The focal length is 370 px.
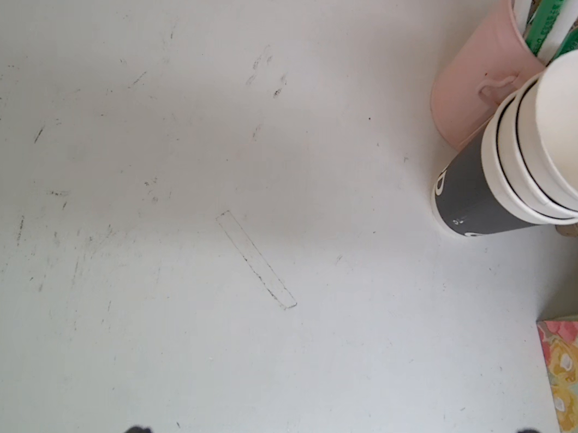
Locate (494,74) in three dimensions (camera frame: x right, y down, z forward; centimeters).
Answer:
(14.9, -9.6, 25.5)

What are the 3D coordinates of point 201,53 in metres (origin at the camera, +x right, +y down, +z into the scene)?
(-0.071, -0.126, 0.328)

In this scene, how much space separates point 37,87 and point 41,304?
153 millimetres

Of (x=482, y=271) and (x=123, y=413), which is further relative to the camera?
(x=482, y=271)

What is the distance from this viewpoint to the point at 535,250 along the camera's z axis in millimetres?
314

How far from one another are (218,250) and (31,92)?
0.580ft

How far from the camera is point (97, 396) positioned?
25.9cm

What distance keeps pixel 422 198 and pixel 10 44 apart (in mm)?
343

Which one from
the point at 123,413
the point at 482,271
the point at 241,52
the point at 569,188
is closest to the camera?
the point at 569,188

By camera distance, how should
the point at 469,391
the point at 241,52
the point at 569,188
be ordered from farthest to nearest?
the point at 241,52
the point at 469,391
the point at 569,188

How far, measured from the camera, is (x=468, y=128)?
0.300m

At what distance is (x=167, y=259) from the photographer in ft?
0.936

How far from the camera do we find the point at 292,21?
1.130 ft

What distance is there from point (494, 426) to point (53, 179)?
0.388 metres

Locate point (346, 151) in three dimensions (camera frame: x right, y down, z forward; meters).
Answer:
(0.052, -0.052, 0.319)

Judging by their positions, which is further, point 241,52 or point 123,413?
point 241,52

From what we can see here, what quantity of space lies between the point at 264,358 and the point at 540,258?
0.263 meters

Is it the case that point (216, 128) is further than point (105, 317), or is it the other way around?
point (216, 128)

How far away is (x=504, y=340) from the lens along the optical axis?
29.1 cm

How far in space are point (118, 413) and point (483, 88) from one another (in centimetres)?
34.1

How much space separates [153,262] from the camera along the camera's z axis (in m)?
0.284

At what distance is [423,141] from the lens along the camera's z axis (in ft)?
1.079

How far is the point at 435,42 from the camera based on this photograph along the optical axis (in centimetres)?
35.6
